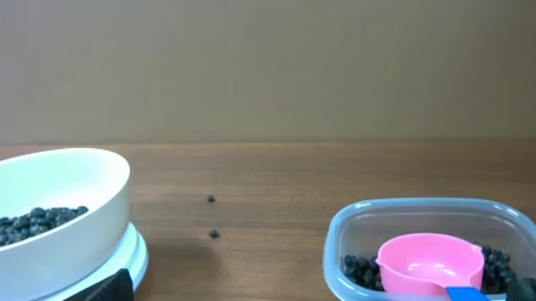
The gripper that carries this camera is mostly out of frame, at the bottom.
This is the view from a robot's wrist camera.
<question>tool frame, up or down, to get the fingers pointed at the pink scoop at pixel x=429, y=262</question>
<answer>Down.</answer>
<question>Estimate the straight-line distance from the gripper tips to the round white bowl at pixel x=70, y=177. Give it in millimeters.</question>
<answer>About 388 millimeters.</answer>
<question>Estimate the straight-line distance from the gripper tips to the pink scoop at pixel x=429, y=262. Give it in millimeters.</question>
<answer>About 222 millimeters.</answer>
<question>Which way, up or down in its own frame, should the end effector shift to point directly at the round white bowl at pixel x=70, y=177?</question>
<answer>Down.</answer>
